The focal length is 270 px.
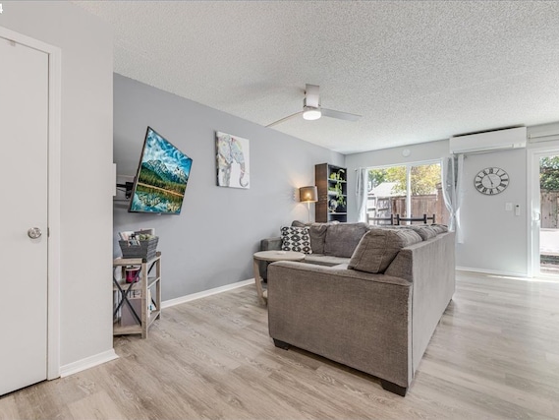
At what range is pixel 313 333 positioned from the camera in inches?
74.0

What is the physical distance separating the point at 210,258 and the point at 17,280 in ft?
6.94

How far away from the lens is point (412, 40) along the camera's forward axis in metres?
2.24

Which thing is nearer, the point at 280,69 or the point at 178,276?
the point at 280,69

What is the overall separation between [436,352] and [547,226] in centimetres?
413

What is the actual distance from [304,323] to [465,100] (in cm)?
346

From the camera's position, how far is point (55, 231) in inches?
66.2

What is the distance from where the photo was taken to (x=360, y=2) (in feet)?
5.99

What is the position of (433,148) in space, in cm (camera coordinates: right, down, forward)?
(311, -125, 548)

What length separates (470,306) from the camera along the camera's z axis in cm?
311

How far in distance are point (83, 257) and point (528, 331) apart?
369 cm

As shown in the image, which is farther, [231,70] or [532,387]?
[231,70]

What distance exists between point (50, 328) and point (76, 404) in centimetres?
51

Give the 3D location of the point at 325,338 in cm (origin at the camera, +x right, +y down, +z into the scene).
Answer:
(31, 88, 183)

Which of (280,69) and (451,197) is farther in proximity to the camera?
(451,197)

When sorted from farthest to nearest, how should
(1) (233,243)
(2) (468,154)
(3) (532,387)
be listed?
1. (2) (468,154)
2. (1) (233,243)
3. (3) (532,387)

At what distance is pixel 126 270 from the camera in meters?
2.38

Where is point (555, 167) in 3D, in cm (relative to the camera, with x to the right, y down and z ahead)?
(449, -69, 447)

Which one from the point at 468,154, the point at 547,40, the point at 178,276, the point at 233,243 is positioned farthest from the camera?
the point at 468,154

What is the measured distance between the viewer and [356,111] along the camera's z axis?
3.79 m

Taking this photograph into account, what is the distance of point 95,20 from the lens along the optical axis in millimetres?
1900

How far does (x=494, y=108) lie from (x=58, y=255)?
514cm

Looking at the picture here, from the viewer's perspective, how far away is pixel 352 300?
1705 millimetres
